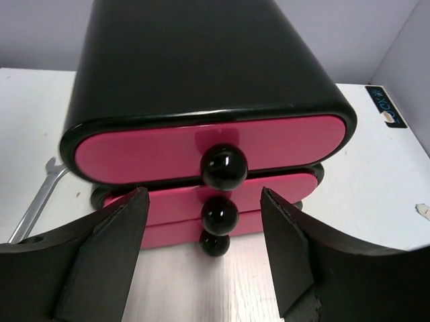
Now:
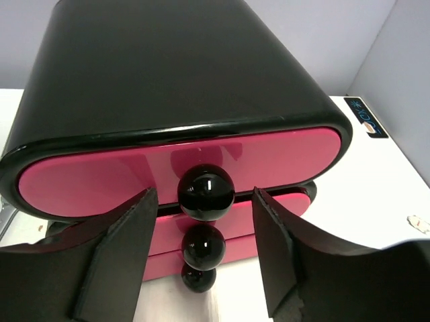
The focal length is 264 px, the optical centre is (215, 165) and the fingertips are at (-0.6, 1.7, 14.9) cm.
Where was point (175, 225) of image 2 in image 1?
[195, 195]
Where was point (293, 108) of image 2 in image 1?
[302, 97]
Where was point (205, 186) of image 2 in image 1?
[223, 161]
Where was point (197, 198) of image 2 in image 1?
[216, 172]
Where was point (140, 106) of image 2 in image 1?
[172, 93]
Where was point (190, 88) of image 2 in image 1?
[214, 78]
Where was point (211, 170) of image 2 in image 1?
[229, 148]
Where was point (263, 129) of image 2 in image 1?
[275, 115]
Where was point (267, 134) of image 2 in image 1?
[278, 119]
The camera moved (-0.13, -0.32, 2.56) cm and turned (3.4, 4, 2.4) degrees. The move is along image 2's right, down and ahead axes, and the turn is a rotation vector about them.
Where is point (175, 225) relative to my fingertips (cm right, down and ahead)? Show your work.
Same point in image 1: (195, 195)
Lens distortion: small
Corrected for the turn = (195, 195) rotated by (-3.4, -4, -2.4) degrees = (178, 213)
Shift in y = 213 - 225 = -12 px
Pixels from centre = 213 - 165 = 48 px
Depth = (focal length * move down - pixels from centre * move ahead) / shift = (264 * (-0.32) - 48 * 2.56) / (-12) = (-84.48 - 122.88) / (-12) = -207.36 / (-12) = 17.3 cm
Right of the camera = (x - centre x) * depth / focal length = (175 - 215) * 17.3 / 264 = -2.6 cm
Down from the camera = (y - centre y) * depth / focal length = (225 - 165) * 17.3 / 264 = 3.9 cm
From the fingertips = (right, down, depth) - fingertips = (-2.6, 3.9, 17.3) - (-0.6, 1.7, 14.9) = (-2.0, 2.2, 2.4) cm
Between the fingers? no
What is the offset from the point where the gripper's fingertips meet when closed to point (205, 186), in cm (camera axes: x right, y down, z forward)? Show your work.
Same point in image 1: (223, 161)
Lens distortion: small
Corrected for the turn = (223, 161) rotated by (-3.4, -4, -2.4) degrees = (205, 177)
Shift in y = 177 - 186 = -9 px, too small to triangulate
Estimated depth ≈ 12.9 cm
Right of the camera = (x - centre x) * depth / focal length = (205 - 215) * 12.9 / 264 = -0.5 cm
Down from the camera = (y - centre y) * depth / focal length = (186 - 165) * 12.9 / 264 = 1.0 cm
From the fingertips = (right, down, depth) - fingertips = (-0.5, 1.0, 12.9) - (-0.6, 1.7, 14.9) = (0.1, -0.7, -2.0) cm
Between the fingers? no
